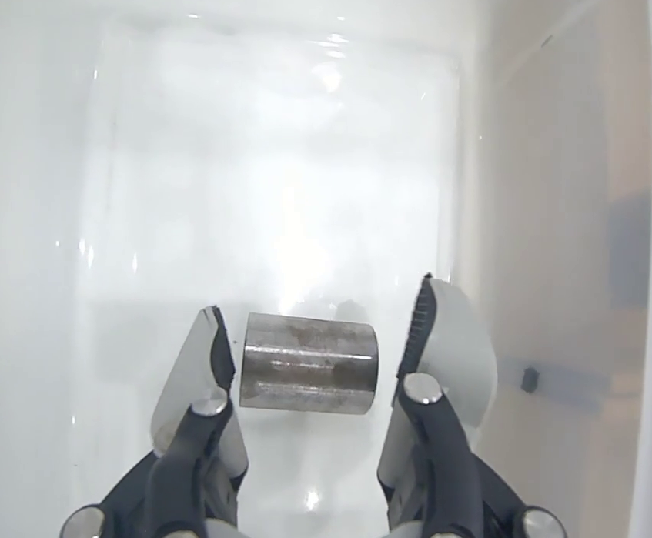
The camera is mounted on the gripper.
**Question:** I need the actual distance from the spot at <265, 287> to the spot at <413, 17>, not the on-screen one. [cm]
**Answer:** 15.0 cm

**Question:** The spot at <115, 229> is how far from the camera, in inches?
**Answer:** 6.4 in

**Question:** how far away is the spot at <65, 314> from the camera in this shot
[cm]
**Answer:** 15.5 cm

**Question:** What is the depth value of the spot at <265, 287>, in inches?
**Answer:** 6.6 in

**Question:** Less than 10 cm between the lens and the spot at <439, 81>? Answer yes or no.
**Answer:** no

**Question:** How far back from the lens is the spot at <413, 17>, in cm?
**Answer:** 18.6 cm

